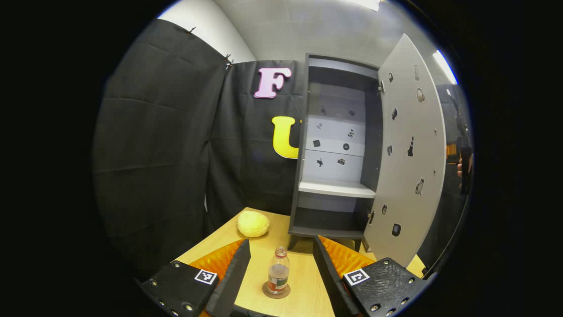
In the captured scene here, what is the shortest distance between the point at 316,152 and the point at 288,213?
54.4 cm

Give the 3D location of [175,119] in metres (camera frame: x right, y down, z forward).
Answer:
(-0.779, -0.335, 0.963)

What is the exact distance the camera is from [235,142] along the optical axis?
1.17 meters

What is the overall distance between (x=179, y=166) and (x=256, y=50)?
101.07 inches

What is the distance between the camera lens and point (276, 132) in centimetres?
109.8

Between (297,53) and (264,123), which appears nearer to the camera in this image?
(264,123)

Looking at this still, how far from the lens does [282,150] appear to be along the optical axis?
3.524ft

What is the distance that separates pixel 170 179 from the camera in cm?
95.6

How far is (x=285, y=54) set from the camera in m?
2.19

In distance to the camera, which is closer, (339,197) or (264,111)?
(339,197)

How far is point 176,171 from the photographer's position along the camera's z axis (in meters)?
1.00

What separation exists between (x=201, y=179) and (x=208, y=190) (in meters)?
0.12

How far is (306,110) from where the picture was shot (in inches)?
24.85

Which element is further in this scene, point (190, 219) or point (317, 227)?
point (190, 219)

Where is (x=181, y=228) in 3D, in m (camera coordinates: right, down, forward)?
(-0.819, 0.638, 0.998)

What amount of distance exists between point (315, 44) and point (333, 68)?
2.04 meters

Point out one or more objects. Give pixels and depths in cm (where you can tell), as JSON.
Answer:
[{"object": "pale shelf", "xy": [337, 188], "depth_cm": 62.7}, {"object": "table", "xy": [307, 301]}, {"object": "round coaster", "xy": [278, 296]}, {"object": "dark cabinet", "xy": [332, 150], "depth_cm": 84.6}]

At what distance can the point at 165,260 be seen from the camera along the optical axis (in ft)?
2.50
